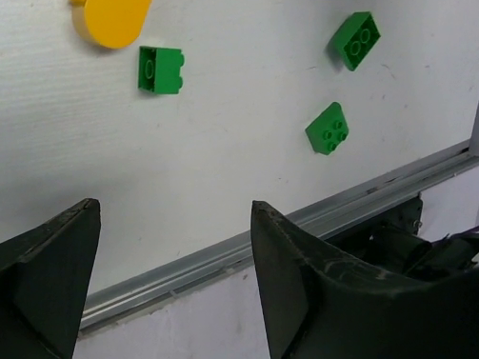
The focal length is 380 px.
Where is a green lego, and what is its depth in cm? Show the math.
Pixel: (161, 65)
Edge pixels: (159, 94), (162, 48)
Size in pixels = √((162 - 159)² + (94 - 48)²) = 46 px
Actual size ≈ 3.1 cm
Distance = focal length × actual size / size in pixels = 380 × 3.1 / 46 = 25.6 cm
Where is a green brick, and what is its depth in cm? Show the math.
Pixel: (358, 34)
Edge pixels: (341, 57), (372, 17)
Size in pixels = √((372 - 341)² + (57 - 17)²) = 51 px
Actual size ≈ 5.1 cm
Distance = focal length × actual size / size in pixels = 380 × 5.1 / 51 = 38.0 cm
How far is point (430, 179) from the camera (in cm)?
55.5
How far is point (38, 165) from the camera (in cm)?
26.8
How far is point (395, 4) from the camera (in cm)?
39.8
